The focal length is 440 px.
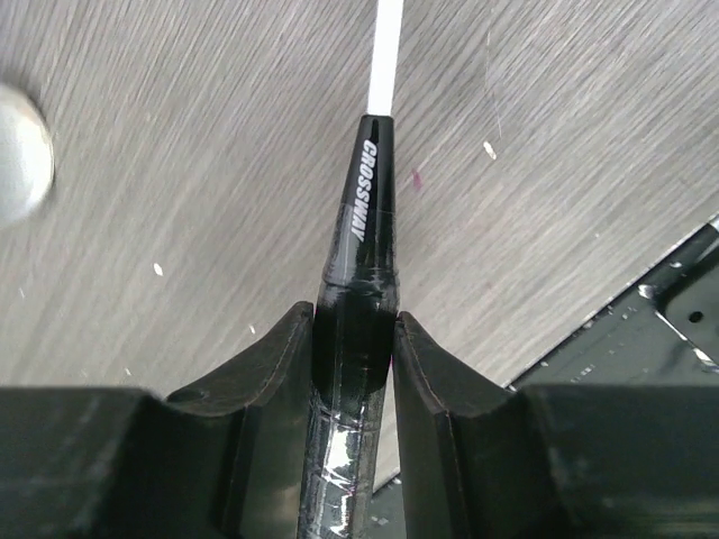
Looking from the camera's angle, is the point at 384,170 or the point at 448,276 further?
the point at 448,276

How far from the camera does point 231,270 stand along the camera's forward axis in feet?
0.784

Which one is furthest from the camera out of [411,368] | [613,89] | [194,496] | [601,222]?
[601,222]

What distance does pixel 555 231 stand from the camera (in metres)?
0.206

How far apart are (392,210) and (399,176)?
0.083 meters

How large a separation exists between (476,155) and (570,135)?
0.040 metres

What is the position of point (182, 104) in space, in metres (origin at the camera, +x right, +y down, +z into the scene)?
(-0.085, -0.078, 0.208)

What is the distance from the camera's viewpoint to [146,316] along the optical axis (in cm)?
25.9

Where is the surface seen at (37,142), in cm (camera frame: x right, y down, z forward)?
(-16.4, -6.4, 22.1)

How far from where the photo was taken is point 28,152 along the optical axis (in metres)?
0.220

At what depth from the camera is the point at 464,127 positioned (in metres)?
0.194

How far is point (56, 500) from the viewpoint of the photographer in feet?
0.097

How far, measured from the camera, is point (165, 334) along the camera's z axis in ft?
0.862

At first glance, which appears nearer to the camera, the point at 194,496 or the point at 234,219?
the point at 194,496

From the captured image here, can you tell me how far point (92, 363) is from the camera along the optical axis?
0.921 feet

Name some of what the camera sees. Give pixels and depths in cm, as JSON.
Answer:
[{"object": "black handle", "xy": [357, 258], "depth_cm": 12.7}]

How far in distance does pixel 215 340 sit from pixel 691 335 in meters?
0.251

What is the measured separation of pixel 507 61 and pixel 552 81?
0.81 inches
